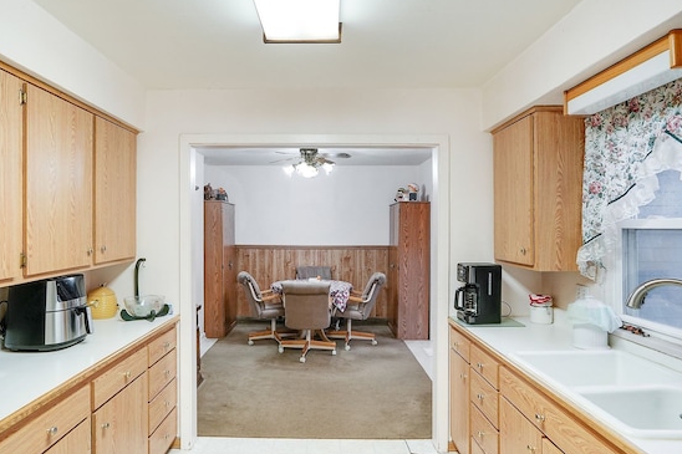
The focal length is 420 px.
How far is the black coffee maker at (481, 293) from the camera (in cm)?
253.5
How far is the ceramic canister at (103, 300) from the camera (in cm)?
264.3
